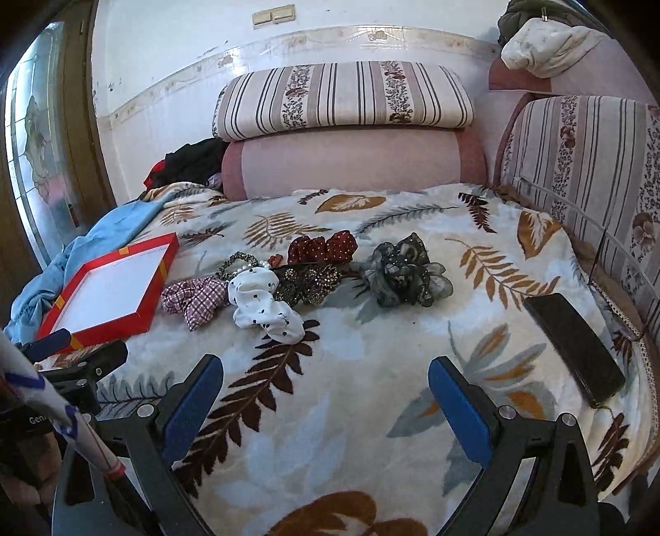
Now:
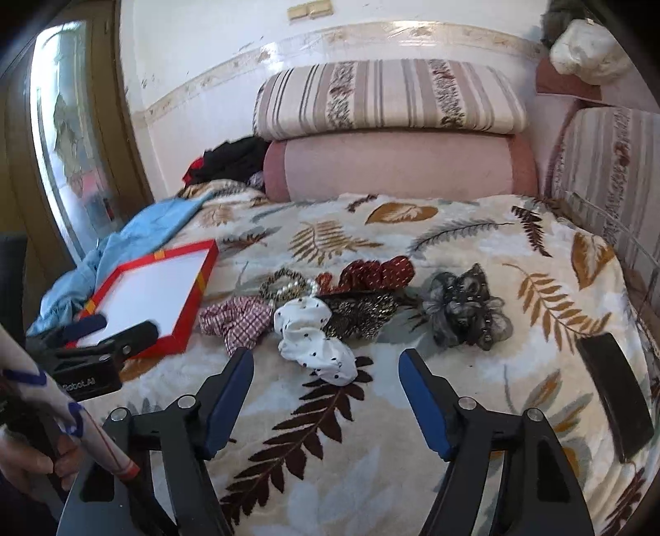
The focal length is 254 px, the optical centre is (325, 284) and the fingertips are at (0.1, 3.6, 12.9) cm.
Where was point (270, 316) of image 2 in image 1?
[225, 288]
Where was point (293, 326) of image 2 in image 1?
[244, 287]
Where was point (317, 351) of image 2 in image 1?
[265, 308]
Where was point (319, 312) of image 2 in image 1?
[267, 276]
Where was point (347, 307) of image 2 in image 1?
[291, 272]
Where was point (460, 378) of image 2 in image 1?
[404, 334]
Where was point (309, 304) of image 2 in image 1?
[258, 272]
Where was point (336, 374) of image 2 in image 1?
[284, 330]
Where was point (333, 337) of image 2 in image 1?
[281, 300]
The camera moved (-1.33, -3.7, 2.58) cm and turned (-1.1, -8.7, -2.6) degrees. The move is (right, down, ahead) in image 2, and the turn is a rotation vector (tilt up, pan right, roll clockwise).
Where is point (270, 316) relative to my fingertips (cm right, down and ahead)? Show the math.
In image 1: (225, 288)
Lens distortion: small
Without the rotation = (225, 288) rotated by (1.1, 8.7, 2.6) degrees = (267, 280)
Disparity in y = 280 - 316 = -36 px
Pixels from centre = 280 - 284 = -4 px
Depth = (focal length · move down - pixels from centre · move ahead) / disparity = (254 · (-3.7) - (-4) · 2.58) / (-36) = (-939.8 - (-10.32)) / (-36) = -929.48 / (-36) = 25.8 cm
Right of the camera ≈ -5.8 cm
Down from the camera ≈ 3.3 cm
Offset = (right, down, depth) - fingertips = (-5.8, 3.3, 25.8) - (0.1, 3.6, 12.9) = (-5.9, -0.3, 12.9) cm
Would the fingertips close on that exact spot? no
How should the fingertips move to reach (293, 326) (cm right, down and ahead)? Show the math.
In image 1: (244, 287)
Lens distortion: small
Without the rotation = (244, 287) rotated by (1.1, 8.7, 2.6) degrees = (285, 279)
Disparity in y = 279 - 326 = -47 px
Pixels from centre = 279 - 284 = -5 px
Depth = (focal length · move down - pixels from centre · move ahead) / disparity = (254 · (-3.7) - (-5) · 2.58) / (-47) = (-939.8 - (-12.9)) / (-47) = -926.9 / (-47) = 19.7 cm
Right of the camera = (x - centre x) · depth / focal length = (293 - 325) · 19.7 / 254 = -2.5 cm
Down from the camera = (y - centre y) · depth / focal length = (326 - 284) · 19.7 / 254 = 3.3 cm
Offset = (right, down, depth) - fingertips = (-2.5, 3.3, 19.7) - (0.1, 3.6, 12.9) = (-2.6, -0.3, 6.8) cm
Would the fingertips close on that exact spot? no
